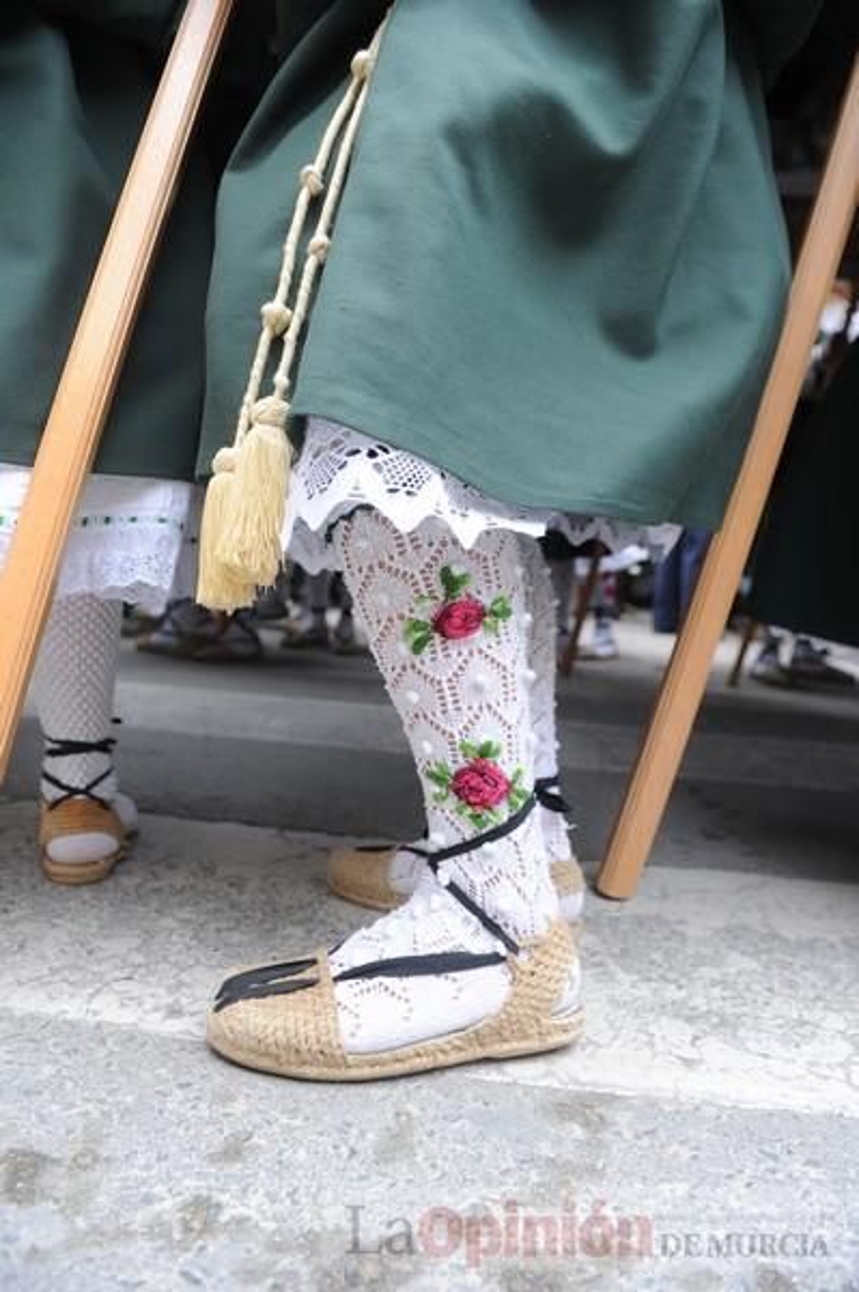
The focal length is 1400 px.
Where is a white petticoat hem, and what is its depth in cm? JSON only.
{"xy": [416, 500], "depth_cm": 92.8}
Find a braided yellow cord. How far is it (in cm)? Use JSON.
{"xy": [317, 246], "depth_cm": 96.6}
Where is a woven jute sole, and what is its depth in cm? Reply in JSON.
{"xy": [319, 1034], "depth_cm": 95.8}
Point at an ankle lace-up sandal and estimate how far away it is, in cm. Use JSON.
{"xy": [496, 1028], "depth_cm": 99.5}
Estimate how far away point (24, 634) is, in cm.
100.6
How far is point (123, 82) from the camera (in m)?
1.210
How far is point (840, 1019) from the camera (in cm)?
108.2
